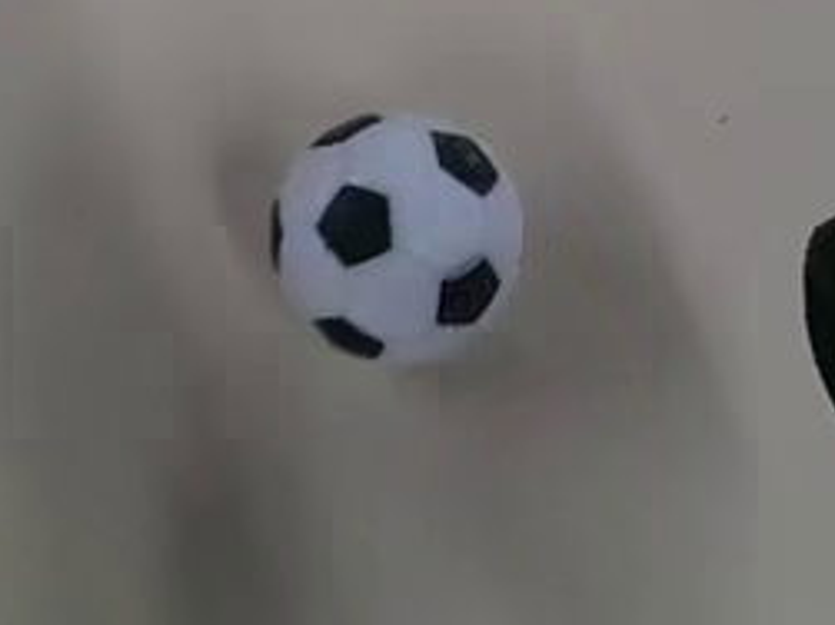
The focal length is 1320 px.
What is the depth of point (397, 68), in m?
0.144
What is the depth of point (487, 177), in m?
0.117
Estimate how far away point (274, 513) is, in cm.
12.2
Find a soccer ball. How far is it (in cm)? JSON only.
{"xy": [400, 241], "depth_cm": 11.3}
